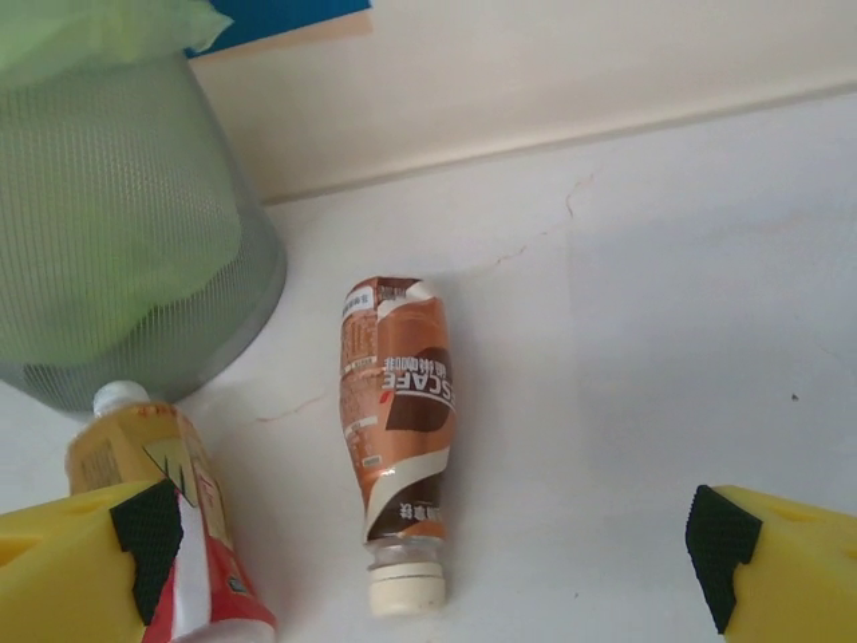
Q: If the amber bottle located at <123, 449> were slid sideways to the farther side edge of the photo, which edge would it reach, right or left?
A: Right.
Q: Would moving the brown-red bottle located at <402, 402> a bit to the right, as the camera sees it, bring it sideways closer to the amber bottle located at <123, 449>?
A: No.
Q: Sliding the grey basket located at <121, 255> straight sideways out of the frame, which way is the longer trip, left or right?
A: Right.
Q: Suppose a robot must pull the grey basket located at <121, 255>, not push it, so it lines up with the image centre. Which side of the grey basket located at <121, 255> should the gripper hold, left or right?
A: Right.
